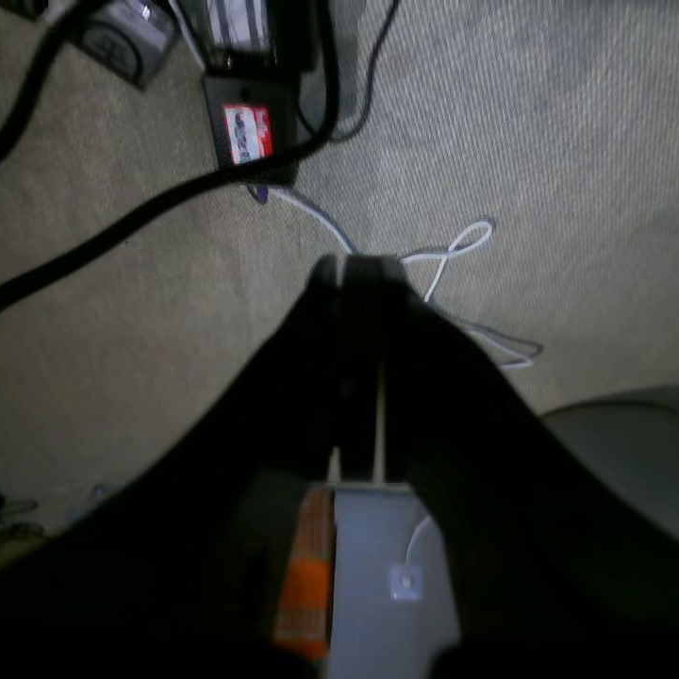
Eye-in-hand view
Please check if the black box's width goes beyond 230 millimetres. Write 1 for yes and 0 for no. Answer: 0
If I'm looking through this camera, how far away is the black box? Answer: 584 millimetres.
